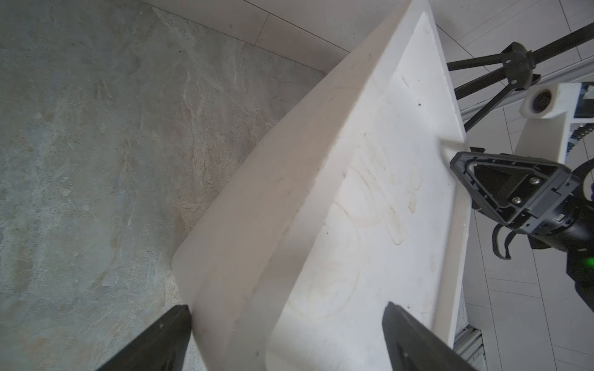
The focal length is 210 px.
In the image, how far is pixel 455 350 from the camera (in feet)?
2.137

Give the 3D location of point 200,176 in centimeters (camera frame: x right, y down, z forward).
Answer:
(-13.7, -2.6, 32.1)

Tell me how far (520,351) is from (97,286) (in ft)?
3.637

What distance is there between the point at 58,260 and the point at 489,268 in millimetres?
1081

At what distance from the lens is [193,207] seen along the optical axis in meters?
0.311

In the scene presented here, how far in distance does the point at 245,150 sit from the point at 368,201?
0.866 ft

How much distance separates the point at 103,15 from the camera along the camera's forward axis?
285mm

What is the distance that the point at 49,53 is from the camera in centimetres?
25.1

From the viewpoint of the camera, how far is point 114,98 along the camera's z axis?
0.279 meters

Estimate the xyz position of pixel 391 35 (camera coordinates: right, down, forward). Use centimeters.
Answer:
(5.5, -8.0, 11.2)

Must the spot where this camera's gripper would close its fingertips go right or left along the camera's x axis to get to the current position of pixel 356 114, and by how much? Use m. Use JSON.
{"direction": "right", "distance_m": 0.028}

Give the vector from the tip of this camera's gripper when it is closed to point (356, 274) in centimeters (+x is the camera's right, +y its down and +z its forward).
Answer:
(4.8, 0.2, 5.1)

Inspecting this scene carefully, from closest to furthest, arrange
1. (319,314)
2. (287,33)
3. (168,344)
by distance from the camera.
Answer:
(168,344)
(319,314)
(287,33)

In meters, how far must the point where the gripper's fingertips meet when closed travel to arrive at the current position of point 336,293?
0.055

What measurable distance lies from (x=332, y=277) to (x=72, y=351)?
302mm

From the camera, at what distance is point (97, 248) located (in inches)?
9.81

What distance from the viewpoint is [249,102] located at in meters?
0.384

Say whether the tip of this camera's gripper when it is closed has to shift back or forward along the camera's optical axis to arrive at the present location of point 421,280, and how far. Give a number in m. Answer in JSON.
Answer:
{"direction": "forward", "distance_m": 0.092}

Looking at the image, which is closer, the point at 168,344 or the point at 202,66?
the point at 168,344

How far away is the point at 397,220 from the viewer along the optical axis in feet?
0.569

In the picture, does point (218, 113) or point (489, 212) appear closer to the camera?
point (489, 212)

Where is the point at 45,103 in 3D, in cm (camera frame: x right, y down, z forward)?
(-28.6, -10.2, 24.3)

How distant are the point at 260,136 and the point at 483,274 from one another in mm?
893

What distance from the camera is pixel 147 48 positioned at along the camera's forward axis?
30.8 centimetres

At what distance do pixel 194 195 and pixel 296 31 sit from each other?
0.348 metres

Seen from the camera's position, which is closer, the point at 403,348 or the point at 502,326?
the point at 403,348

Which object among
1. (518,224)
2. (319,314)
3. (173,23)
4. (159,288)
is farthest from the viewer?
(173,23)
